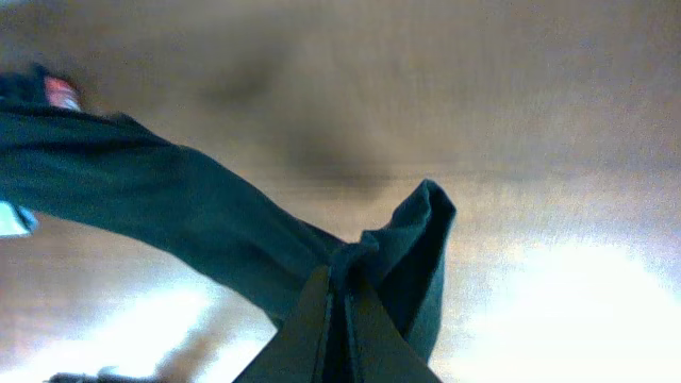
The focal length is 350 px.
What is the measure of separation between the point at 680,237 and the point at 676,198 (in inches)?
1.66

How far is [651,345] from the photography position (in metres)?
0.374

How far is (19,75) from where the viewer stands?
611 millimetres

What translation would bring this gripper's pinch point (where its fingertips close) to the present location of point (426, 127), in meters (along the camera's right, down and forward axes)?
(0.114, -0.116, 0.349)

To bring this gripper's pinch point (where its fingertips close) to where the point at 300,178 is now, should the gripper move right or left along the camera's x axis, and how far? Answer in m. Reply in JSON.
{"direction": "left", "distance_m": 0.053}

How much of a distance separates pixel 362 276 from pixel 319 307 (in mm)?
18

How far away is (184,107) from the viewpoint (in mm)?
557

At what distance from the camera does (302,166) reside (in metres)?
0.495

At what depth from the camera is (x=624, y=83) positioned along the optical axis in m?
0.380

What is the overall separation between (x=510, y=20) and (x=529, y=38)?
3.2 centimetres

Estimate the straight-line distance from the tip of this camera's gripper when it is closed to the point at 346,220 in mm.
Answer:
381

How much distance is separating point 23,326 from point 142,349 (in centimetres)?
29.5

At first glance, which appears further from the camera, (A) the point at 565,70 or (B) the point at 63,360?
(B) the point at 63,360

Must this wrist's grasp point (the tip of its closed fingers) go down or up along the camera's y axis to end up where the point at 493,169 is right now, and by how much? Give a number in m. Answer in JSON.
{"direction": "up", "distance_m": 0.060}

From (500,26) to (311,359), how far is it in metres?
0.471

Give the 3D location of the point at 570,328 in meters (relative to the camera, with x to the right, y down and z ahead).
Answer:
(0.271, 0.160, 0.397)

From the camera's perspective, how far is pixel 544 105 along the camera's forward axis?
403 millimetres

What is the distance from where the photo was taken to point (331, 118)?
48.2 cm

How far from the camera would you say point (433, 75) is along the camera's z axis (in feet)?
1.445

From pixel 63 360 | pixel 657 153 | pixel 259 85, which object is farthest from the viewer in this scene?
pixel 63 360

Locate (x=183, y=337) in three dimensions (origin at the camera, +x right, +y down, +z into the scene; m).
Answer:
(-0.252, 0.242, 0.561)

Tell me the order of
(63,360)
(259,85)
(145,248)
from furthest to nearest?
(63,360)
(145,248)
(259,85)

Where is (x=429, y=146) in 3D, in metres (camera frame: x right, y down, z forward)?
(0.118, -0.056, 0.442)

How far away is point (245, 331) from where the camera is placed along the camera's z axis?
1.726 feet

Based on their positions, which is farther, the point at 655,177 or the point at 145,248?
the point at 145,248

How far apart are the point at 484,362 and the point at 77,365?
0.705 m

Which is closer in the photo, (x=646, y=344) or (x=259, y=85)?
(x=646, y=344)
